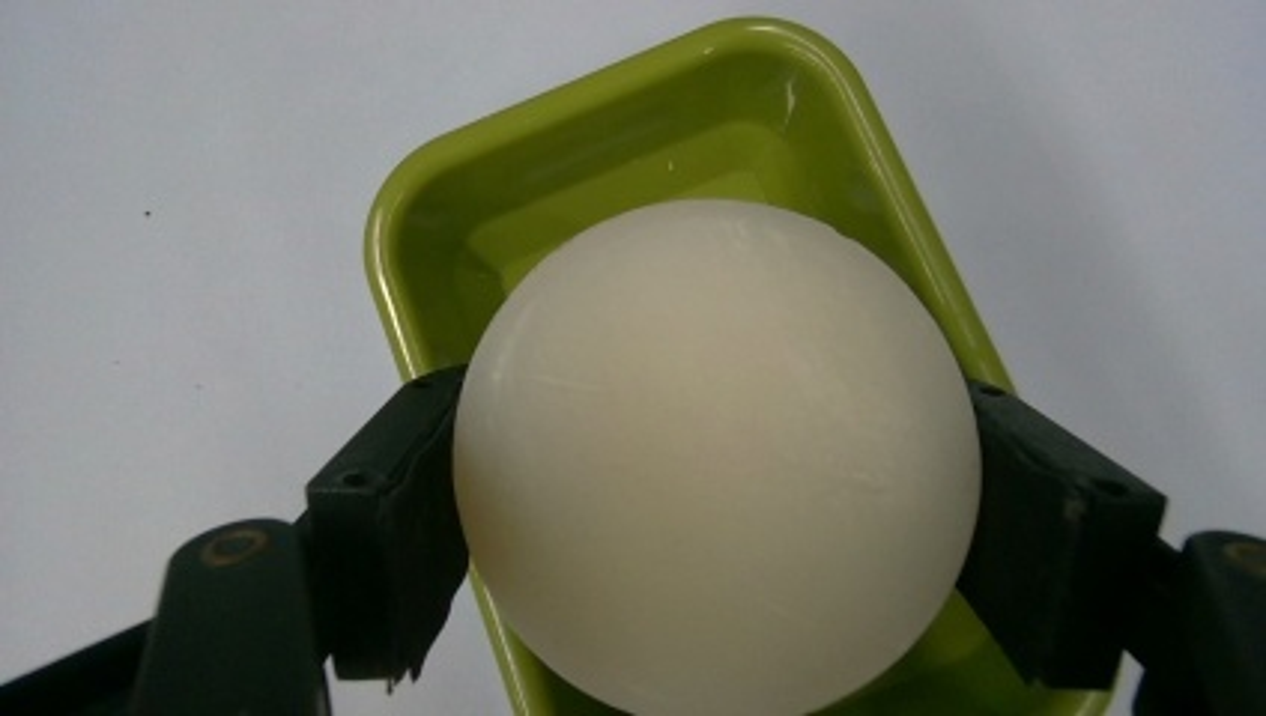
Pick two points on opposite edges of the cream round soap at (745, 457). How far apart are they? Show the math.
Real span ≈ 6.2 cm
Opposite edges: (455, 457), (977, 457)
Span in pixels = 977 - 455 = 522 px
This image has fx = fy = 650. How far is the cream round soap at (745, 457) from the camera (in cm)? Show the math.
Distance from the camera = focal length · real span / span in pixels = 650 · 6.2 / 522 = 7.7 cm
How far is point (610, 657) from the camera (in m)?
0.075
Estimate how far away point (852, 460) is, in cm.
7.2
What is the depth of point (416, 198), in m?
0.114
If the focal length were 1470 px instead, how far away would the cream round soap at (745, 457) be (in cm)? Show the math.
Distance from the camera = focal length · real span / span in pixels = 1470 · 6.2 / 522 = 17.5 cm
